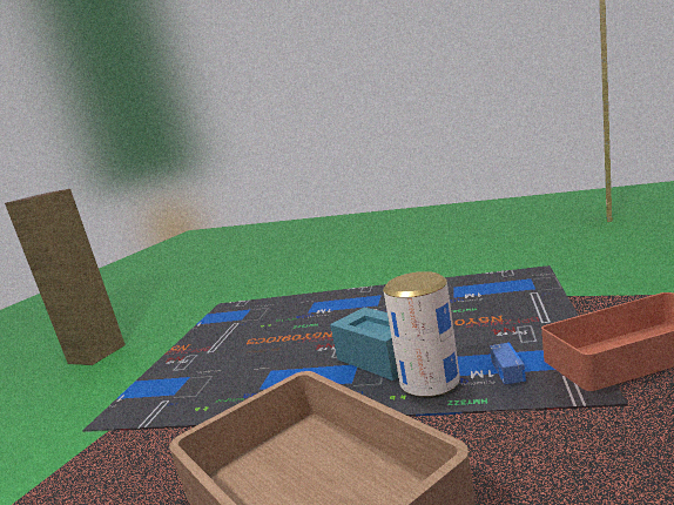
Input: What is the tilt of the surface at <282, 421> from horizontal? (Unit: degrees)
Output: Around 89 degrees
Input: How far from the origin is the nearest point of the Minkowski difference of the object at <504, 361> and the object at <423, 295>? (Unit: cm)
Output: Around 4.1 cm
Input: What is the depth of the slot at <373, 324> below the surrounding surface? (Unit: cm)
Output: Around 0.7 cm
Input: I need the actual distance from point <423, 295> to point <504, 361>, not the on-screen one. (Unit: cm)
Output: Around 12.3 cm
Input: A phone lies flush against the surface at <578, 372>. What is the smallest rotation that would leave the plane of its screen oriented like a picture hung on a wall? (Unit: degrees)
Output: Around 0 degrees
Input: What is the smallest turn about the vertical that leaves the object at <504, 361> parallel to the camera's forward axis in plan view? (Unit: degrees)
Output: Around 4 degrees
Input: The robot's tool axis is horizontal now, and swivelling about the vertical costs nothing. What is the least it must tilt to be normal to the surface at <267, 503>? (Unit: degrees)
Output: Around 90 degrees
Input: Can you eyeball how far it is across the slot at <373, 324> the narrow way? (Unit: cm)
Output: Around 3.0 cm
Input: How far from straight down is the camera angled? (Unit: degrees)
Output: Around 75 degrees
